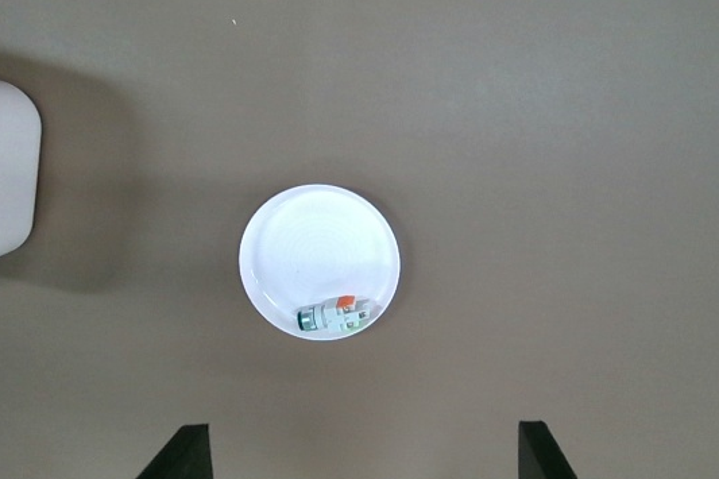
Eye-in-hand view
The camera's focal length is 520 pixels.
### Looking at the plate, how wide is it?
Roughly 184 millimetres.

